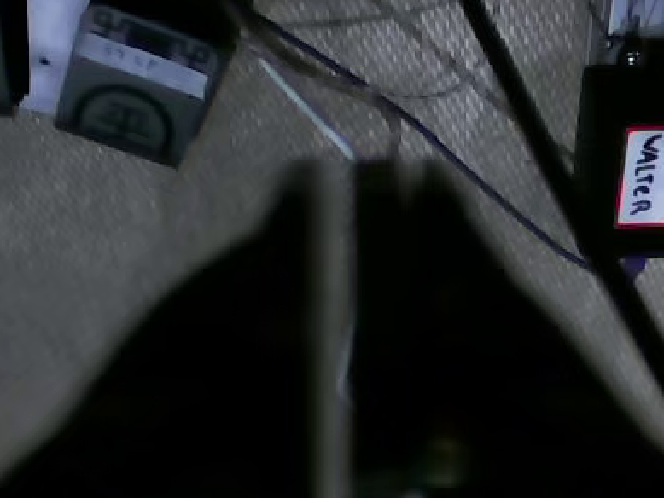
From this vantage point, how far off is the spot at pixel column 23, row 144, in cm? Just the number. 65.6
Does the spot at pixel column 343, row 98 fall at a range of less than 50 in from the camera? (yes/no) Yes.
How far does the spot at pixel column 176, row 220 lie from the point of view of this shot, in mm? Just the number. 687
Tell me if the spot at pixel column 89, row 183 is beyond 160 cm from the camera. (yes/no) No.
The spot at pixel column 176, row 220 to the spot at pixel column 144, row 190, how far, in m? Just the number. 0.033
